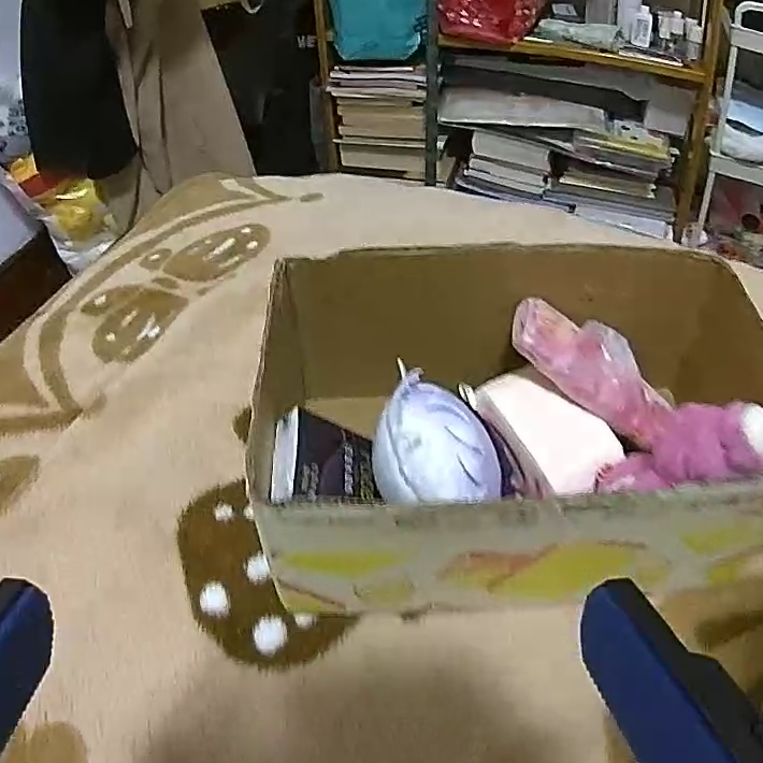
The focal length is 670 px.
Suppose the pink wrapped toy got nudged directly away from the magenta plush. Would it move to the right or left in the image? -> Left.
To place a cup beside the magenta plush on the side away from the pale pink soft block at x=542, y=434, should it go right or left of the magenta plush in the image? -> Right.
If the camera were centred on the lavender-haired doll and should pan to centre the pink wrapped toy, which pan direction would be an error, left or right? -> Left.
